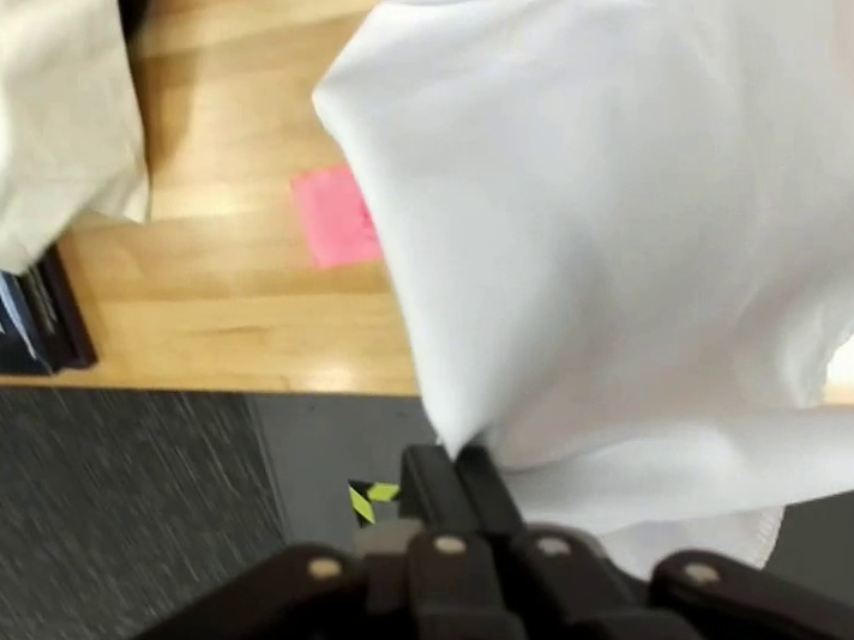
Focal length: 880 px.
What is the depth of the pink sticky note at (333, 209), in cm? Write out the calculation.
True size ≈ 7.6 cm
Edge pixels: (322, 170), (349, 263)
Size in the image = √((349 − 322)² + (263 − 170)²) = 97 px
Distance from the camera = focal length × true size ÷ size in the image = 880 × 7.6 ÷ 97 = 68.9 cm
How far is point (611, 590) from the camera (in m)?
0.12
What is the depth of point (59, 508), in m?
2.53
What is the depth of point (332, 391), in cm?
79.0
